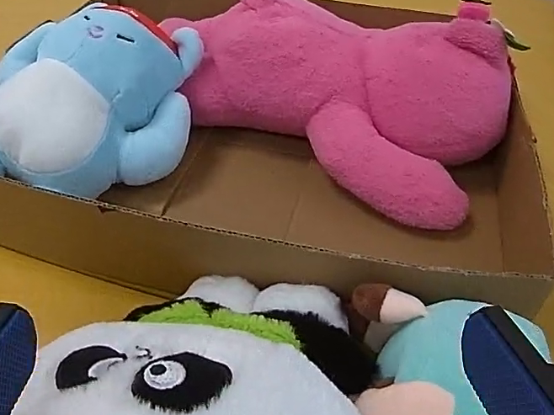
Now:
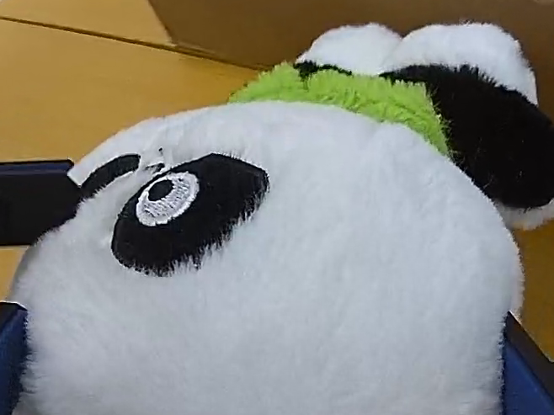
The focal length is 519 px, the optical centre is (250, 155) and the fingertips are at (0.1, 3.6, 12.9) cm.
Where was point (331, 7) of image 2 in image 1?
[85, 227]
